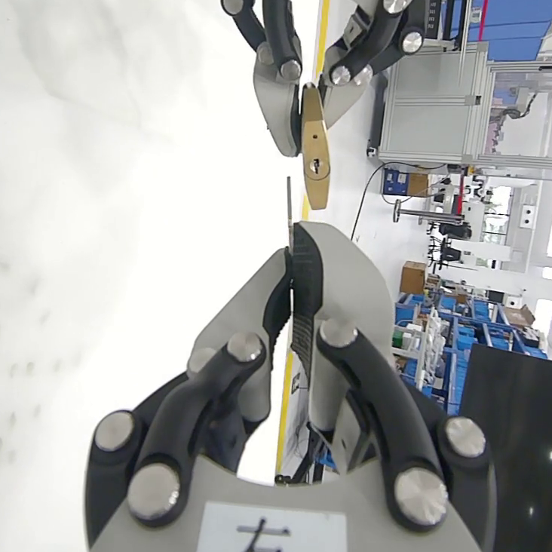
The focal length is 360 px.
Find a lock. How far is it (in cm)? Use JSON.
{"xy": [315, 157], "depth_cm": 15.3}
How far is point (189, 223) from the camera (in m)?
0.310
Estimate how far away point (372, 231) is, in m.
3.979
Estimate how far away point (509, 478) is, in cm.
191.1
